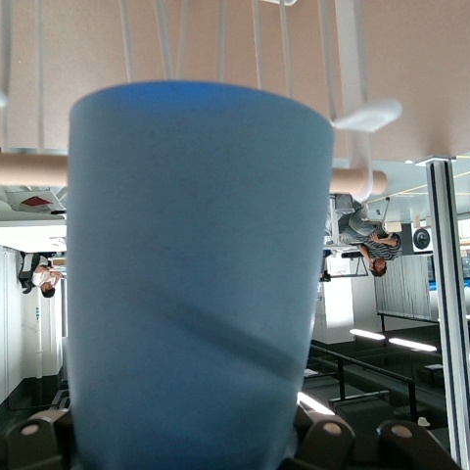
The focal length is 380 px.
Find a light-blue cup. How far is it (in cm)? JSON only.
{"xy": [199, 180], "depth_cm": 8.0}
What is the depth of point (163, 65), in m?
0.375
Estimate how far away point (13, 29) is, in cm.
31.2
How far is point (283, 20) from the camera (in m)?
0.304
